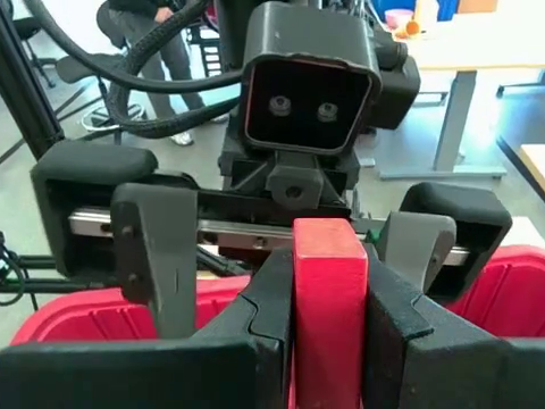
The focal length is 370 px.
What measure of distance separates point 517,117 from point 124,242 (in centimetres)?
324.3

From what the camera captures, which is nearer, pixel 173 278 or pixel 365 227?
pixel 173 278

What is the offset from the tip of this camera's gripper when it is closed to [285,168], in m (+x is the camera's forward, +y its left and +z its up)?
(0.048, 0.010, 0.033)

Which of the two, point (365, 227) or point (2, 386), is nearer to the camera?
point (2, 386)

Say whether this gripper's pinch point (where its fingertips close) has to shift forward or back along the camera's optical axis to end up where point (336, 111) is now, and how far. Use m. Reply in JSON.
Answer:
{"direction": "forward", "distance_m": 0.036}

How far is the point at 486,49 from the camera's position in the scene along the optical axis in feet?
5.471

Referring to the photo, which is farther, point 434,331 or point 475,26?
point 475,26

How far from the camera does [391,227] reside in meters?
0.143

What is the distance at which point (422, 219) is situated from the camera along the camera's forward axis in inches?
5.70

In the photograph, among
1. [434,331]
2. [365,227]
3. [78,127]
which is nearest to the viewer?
[434,331]

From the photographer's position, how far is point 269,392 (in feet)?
0.160

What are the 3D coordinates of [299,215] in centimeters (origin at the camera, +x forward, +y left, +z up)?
(16.3, -1.2, -0.5)

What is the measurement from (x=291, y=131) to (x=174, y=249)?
0.066 m

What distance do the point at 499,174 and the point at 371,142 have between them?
2.676 ft

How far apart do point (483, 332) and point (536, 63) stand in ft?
6.317

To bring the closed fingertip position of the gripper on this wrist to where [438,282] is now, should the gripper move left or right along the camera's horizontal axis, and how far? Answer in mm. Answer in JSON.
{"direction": "right", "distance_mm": 69}

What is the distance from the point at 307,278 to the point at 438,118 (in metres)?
3.012

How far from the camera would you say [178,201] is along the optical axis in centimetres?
13.5

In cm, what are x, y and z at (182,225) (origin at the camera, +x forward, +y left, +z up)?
(13.4, 3.2, -0.8)

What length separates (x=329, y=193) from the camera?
0.167 m

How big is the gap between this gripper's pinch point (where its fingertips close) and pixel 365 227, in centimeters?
6.8

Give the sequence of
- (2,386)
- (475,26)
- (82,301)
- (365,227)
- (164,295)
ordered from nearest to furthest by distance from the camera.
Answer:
(2,386) < (164,295) < (365,227) < (82,301) < (475,26)

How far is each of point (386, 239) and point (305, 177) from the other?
1.62 inches

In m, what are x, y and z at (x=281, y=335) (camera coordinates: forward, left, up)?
(0.061, -0.001, -0.022)

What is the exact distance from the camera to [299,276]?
0.078 m

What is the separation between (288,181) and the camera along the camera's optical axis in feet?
0.506

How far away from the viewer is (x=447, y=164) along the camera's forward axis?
204.8 cm
